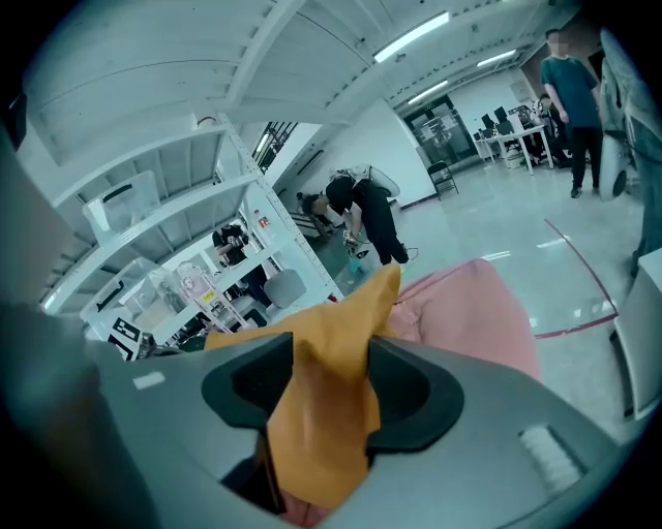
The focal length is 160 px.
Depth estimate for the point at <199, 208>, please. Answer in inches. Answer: roughly 26.7 in
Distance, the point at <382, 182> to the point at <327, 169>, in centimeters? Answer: roughly 331.7 cm
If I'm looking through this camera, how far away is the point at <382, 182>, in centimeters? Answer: roughly 149.1 cm
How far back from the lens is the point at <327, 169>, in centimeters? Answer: roughly 421.8 cm
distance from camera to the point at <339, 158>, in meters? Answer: roughly 3.892 m
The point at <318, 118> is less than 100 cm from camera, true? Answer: nope
